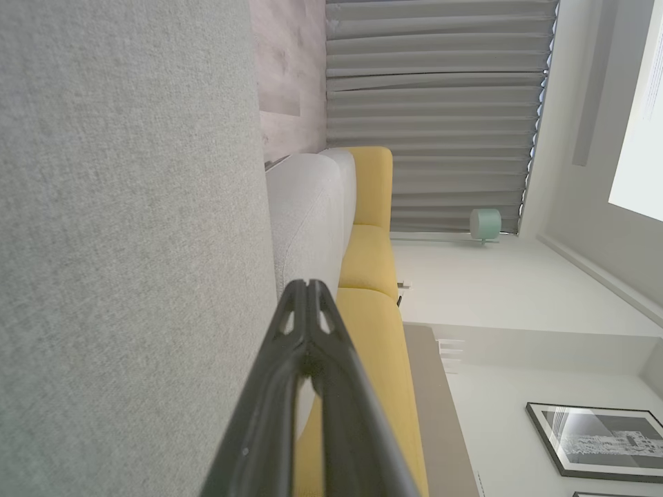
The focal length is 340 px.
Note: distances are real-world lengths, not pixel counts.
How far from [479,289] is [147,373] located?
8.576 feet

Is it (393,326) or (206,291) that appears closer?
(206,291)

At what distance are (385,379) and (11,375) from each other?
115.7 centimetres

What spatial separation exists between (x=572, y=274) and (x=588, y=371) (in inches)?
38.16

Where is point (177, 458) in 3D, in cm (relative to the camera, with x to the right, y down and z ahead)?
(-8.7, 11.9, 17.7)

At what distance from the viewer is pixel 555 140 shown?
3.331m

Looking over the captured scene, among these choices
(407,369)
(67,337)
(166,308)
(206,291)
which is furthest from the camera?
(407,369)

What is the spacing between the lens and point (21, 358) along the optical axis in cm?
9.5

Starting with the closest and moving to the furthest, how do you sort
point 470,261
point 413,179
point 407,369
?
point 407,369, point 470,261, point 413,179

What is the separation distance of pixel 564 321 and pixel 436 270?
943 millimetres

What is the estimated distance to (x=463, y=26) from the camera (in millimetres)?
3148

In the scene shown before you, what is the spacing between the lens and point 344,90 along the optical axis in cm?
339.4

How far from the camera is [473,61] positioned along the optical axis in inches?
127.27

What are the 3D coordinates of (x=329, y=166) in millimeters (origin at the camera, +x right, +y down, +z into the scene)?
(-13, -334, 1387)

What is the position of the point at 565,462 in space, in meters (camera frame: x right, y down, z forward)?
(0.998, 0.915, 1.434)

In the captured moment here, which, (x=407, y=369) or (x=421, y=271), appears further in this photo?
(x=421, y=271)

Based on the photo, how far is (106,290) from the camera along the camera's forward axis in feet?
0.424

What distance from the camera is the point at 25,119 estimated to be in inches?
3.82

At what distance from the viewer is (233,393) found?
25.0cm

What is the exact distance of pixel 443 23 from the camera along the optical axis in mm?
3150

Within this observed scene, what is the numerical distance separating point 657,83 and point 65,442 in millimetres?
3337

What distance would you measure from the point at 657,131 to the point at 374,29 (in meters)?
2.323

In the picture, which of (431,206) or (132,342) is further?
(431,206)
